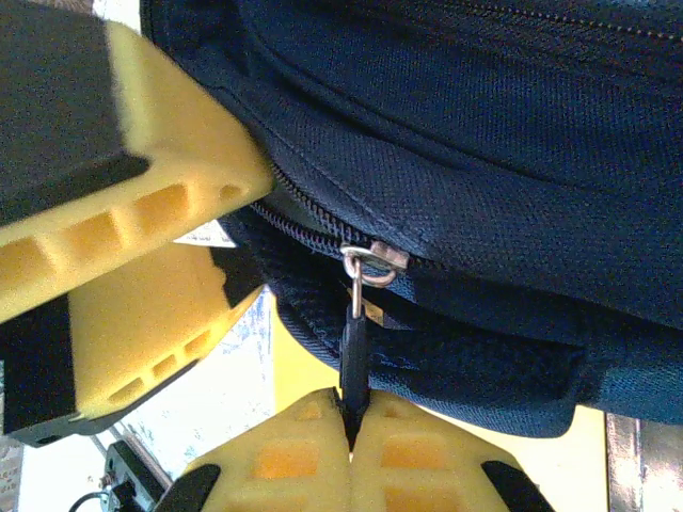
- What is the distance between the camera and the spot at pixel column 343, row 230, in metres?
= 0.084
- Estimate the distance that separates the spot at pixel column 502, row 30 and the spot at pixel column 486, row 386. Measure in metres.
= 0.080
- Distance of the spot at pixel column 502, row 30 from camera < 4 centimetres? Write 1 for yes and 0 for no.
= 0
